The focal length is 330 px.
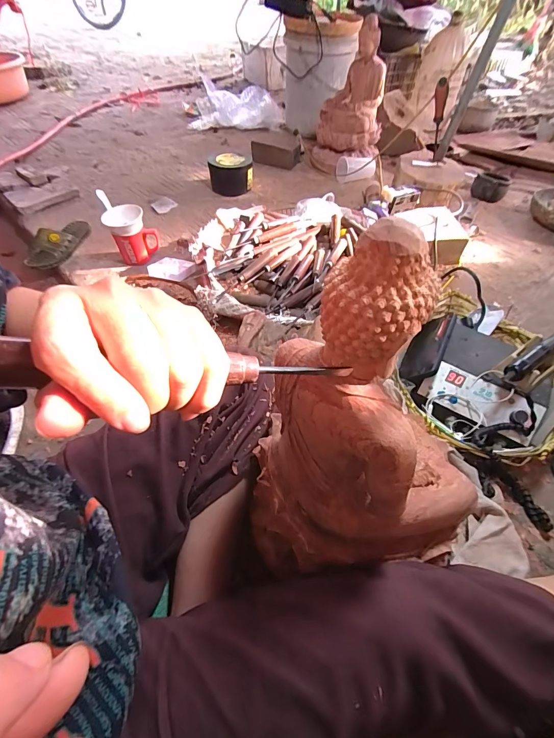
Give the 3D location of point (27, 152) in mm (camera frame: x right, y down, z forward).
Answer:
(-998, -865, 1308)

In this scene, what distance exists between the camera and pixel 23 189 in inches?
42.80

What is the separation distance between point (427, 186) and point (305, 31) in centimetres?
87.2

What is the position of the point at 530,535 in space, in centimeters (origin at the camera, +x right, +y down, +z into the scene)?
(35.3, 23.2, 45.5)

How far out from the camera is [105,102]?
1.806m

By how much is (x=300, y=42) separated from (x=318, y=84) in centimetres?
14.9

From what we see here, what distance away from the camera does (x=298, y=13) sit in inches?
46.58

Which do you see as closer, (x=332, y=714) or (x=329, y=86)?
(x=332, y=714)

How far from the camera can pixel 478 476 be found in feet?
1.493

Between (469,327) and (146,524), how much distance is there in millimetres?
605

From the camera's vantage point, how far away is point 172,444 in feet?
1.323

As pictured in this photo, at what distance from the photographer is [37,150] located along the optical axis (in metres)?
1.342

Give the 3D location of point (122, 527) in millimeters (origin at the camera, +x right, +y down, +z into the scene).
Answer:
(-170, 174, 361)

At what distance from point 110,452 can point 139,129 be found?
1.790 meters

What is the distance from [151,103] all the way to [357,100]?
131.6 cm

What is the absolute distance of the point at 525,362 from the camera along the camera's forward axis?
479 millimetres

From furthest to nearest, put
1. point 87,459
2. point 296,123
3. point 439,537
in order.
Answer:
point 296,123
point 87,459
point 439,537

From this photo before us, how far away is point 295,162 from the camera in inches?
51.22

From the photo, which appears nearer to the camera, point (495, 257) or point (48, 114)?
point (495, 257)

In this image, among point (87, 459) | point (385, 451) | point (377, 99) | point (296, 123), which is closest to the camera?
point (385, 451)

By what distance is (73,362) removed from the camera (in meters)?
0.112

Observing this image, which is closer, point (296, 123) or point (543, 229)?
point (543, 229)

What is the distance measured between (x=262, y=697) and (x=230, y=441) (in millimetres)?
235
